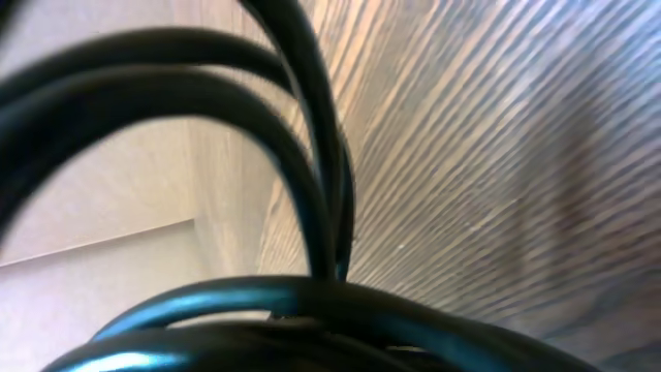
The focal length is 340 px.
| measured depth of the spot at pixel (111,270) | 850 mm |
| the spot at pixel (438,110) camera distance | 120 mm |
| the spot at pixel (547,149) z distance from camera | 92 mm |
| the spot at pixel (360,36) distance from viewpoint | 146 mm |
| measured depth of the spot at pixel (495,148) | 105 mm |
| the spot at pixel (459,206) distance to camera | 124 mm |
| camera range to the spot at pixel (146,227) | 862 mm |
